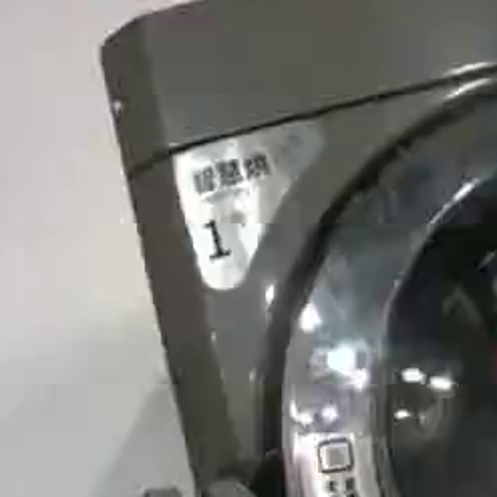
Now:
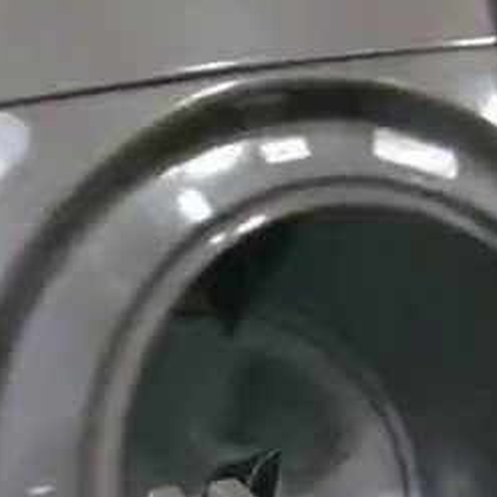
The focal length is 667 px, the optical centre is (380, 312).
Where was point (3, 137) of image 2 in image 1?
[307, 139]
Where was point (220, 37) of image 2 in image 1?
[471, 41]
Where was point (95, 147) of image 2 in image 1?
[371, 143]
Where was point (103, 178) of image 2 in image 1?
[376, 166]
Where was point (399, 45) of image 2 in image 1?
out of view
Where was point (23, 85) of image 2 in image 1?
[322, 97]
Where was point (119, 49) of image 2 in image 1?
[391, 60]
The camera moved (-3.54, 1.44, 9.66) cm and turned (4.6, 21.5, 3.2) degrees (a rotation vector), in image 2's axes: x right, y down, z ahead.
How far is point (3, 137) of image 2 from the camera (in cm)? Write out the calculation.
Same point in image 1: (307, 139)
Lens distortion: small
Corrected for the turn = (307, 139) rotated by (-4.6, -21.5, -3.2) degrees = (24, 190)
Parallax in y = 190 - 137 = 53 px
Pixels from centre = 190 - 312 = -122 px
Depth = (focal length * move down - pixels from centre * move ahead) / parallax = (667 * 1.44 - (-122) * 9.66) / 53 = (960.48 - (-1178.52)) / 53 = 2139 / 53 = 40.4 cm
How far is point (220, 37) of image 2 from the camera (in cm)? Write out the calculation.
Same point in image 1: (471, 41)
Lens distortion: small
Corrected for the turn = (471, 41) rotated by (-4.6, -21.5, -3.2) degrees = (204, 99)
Parallax in y = 99 - 37 = 62 px
Pixels from centre = 99 - 312 = -213 px
Depth = (focal length * move down - pixels from centre * move ahead) / parallax = (667 * 1.44 - (-213) * 9.66) / 62 = (960.48 - (-2057.58)) / 62 = 3018.06 / 62 = 48.7 cm
